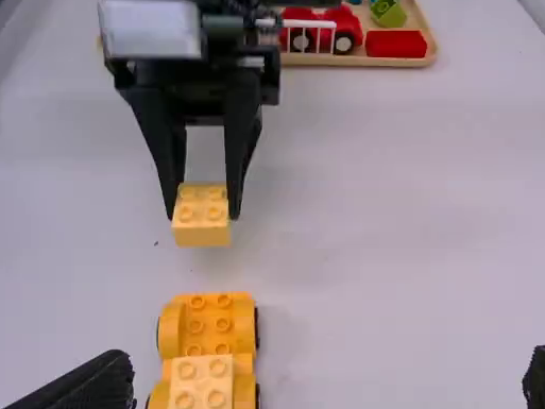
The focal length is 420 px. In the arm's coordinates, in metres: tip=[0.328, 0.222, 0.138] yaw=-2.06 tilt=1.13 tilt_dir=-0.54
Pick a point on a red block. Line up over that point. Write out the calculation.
Red block: pixel (397, 46)
Spot straight below the gripper: below the picture
Error right in the picture ≈ 0.091 m
Error up in the picture ≈ 0.409 m
Picture right, in the arm's axes = (cos(yaw), sin(yaw)) = (cos(-2.06), sin(-2.06)) = (-0.470, -0.883)
Picture up, in the arm's axes = (-sin(yaw), cos(yaw)) = (0.883, -0.470)
Move = error right × picture right + error up × picture up = 0.091 × (-0.470, -0.883) + 0.409 × (0.883, -0.470) = (0.318, -0.273) m
Target = tip + move = (0.328, 0.222) + (0.318, -0.273) = (0.646, -0.051) m
Length of the move = √(0.318² + (-0.273)²) = 0.419 m
Lined up already (within 0.02 m)? 0.419 ≥ 0.02, so no
